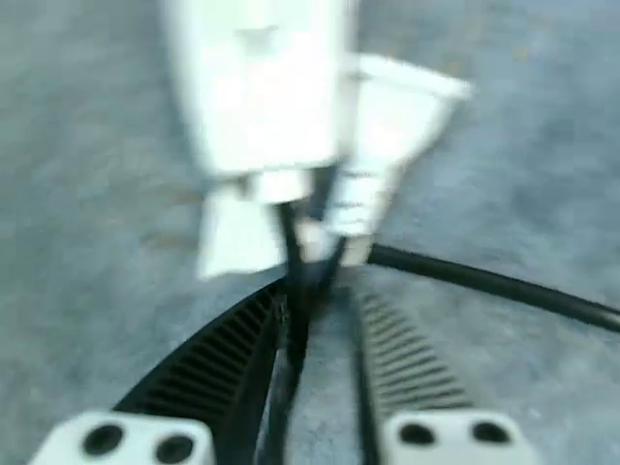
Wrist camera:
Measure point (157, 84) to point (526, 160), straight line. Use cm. I'd say 8.5 cm.
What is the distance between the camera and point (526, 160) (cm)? Close to 9.9 cm.
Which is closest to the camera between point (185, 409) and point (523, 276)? The closer one is point (185, 409).
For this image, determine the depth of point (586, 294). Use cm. I'd say 11.2 cm.
